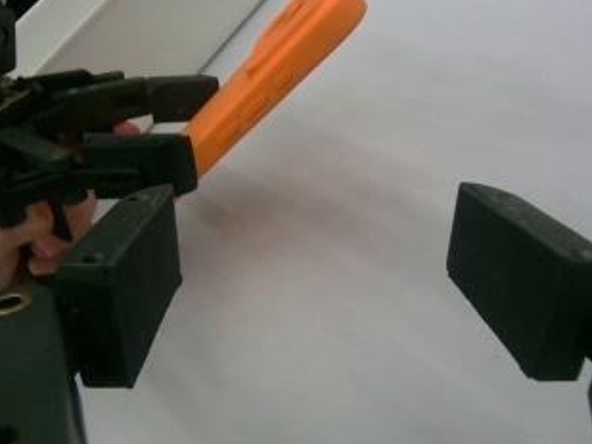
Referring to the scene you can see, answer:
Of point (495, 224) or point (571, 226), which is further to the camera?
point (571, 226)

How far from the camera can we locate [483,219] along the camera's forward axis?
7.8 centimetres

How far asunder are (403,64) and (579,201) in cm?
14.1

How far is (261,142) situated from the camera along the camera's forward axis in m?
0.292

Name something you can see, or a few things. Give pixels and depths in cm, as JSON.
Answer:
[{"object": "case", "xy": [282, 77], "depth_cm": 14.2}]

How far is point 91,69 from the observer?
291 mm

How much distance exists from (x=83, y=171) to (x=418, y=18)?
25.2 centimetres

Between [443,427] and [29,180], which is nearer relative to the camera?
[29,180]

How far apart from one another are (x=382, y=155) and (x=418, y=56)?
0.082 meters

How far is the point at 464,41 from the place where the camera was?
0.267 metres

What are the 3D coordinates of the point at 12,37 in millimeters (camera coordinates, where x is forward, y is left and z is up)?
(185, 130, 85)

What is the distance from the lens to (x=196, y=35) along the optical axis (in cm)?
34.4

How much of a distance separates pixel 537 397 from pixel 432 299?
0.055 m

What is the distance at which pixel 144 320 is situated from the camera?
0.084 meters

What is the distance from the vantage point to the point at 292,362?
20.5cm

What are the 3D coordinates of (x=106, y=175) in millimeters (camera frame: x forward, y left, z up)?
(152, 71, 17)

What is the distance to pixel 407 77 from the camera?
270 mm

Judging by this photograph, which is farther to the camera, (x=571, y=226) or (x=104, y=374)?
(x=571, y=226)
